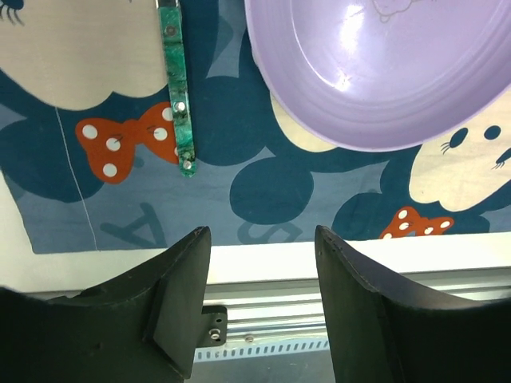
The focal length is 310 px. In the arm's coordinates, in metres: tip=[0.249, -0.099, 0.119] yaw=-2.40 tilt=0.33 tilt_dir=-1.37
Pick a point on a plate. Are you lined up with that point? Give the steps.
Plate: pixel (376, 72)
Spot straight below the gripper: (238, 141)
Error right in the image: about 0.098 m
Error up in the image: about 0.047 m
Image right, in the arm's axes = (cos(yaw), sin(yaw)) = (cos(-2.40), sin(-2.40)) = (-0.737, -0.675)
Image up, in the arm's axes = (-sin(yaw), cos(yaw)) = (0.675, -0.737)
Move = error right * image right + error up * image up = 0.098 * (-0.737, -0.675) + 0.047 * (0.675, -0.737) = (-0.041, -0.101) m
New position = tip + move = (0.249, -0.099) + (-0.041, -0.101) = (0.208, -0.200) m
Length of the move = sqrt((-0.041)^2 + (-0.101)^2) = 0.109 m
Lined up (within 0.02 m)? 0.109 >= 0.02, so no
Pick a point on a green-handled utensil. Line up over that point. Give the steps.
Green-handled utensil: pixel (177, 88)
Spot straight below the gripper: (238, 141)
Error right in the image: about -0.038 m
Error up in the image: about 0.044 m
Image right, in the arm's axes = (cos(yaw), sin(yaw)) = (cos(-2.40), sin(-2.40)) = (-0.737, -0.675)
Image up, in the arm's axes = (-sin(yaw), cos(yaw)) = (0.675, -0.737)
Move = error right * image right + error up * image up = -0.038 * (-0.737, -0.675) + 0.044 * (0.675, -0.737) = (0.058, -0.007) m
New position = tip + move = (0.249, -0.099) + (0.058, -0.007) = (0.307, -0.106) m
Length of the move = sqrt(0.058^2 + (-0.007)^2) = 0.058 m
Lined up before the move (within 0.02 m)? 0.058 >= 0.02, so no
